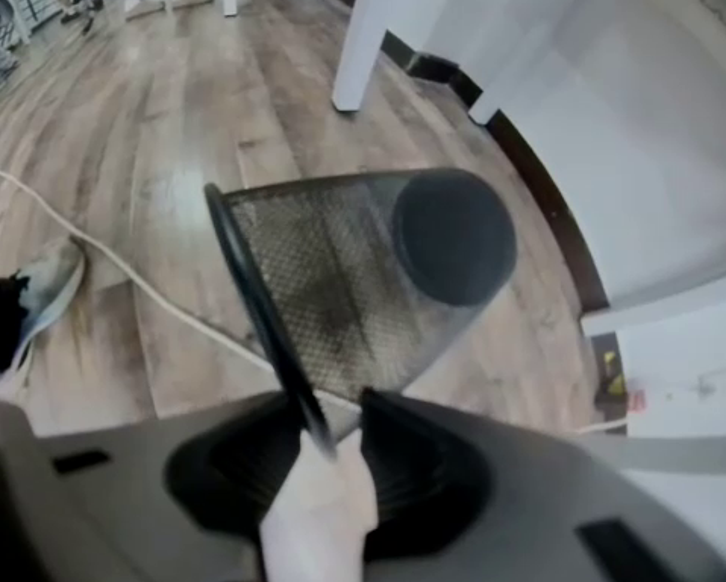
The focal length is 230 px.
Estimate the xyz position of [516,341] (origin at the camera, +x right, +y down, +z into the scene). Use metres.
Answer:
(0.317, 0.105, 0.433)

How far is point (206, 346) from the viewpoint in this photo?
0.254 m

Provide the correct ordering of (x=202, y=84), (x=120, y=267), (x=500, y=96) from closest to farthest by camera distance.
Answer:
(x=120, y=267), (x=202, y=84), (x=500, y=96)

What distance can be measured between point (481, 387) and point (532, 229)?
1.526 ft

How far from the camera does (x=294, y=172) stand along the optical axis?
0.362 meters

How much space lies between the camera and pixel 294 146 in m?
0.378

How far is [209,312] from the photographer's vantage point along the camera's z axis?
26.5 cm

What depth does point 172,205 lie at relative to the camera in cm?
27.4

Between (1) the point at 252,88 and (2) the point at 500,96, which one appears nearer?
(1) the point at 252,88

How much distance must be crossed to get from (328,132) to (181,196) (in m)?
0.318

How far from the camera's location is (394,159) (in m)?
0.451

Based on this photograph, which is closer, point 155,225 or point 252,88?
point 155,225

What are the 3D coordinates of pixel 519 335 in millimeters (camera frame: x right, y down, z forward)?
(329, 94, 441)

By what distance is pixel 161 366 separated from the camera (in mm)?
225

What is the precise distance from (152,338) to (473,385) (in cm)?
50.7

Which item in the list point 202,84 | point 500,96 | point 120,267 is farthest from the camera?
point 500,96

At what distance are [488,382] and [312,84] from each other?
785 millimetres

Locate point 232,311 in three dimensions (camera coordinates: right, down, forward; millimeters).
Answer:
(-176, 29, 277)

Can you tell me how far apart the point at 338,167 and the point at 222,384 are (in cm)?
41.1

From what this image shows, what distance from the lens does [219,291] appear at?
27.6 centimetres

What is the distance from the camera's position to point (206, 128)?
325 millimetres

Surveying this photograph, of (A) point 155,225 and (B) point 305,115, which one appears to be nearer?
(A) point 155,225

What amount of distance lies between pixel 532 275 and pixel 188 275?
2.323 ft
